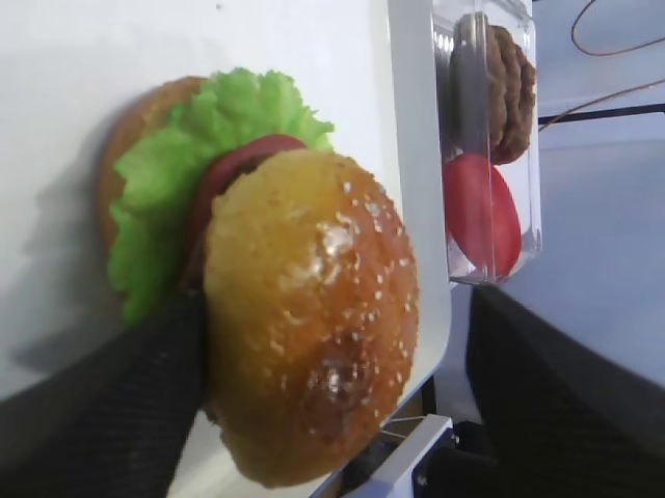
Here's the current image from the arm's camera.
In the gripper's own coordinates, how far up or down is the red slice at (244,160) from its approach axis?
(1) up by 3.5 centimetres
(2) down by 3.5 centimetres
1
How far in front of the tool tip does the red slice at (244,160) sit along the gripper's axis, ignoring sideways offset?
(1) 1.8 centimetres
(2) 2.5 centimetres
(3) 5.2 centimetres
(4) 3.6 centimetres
4
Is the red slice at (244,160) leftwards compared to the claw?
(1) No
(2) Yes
2
